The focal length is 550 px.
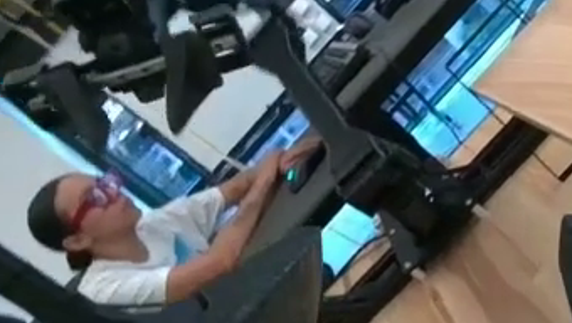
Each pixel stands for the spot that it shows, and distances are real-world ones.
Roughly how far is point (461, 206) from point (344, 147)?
0.161m

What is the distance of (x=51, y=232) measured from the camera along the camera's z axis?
1324mm

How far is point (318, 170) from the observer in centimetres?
116.2

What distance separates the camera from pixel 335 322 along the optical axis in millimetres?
712

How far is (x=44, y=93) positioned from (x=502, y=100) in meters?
0.363

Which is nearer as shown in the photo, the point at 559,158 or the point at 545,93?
the point at 545,93

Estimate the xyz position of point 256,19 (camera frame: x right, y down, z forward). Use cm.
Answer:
(-3.8, -20.1, 78.6)

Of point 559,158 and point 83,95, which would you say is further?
point 559,158

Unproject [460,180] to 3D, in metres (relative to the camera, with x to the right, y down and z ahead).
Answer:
(0.226, 0.025, 0.684)

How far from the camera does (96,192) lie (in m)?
1.338

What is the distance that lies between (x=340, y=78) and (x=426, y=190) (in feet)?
1.673

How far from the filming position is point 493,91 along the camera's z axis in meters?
0.463

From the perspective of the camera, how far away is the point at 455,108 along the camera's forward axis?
317.2 centimetres

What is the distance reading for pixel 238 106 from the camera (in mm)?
3338

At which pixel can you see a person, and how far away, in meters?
(108,238), 1.360 meters

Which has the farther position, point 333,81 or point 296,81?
point 333,81

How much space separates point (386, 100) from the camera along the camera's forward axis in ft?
3.342

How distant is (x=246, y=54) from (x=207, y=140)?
9.741 feet
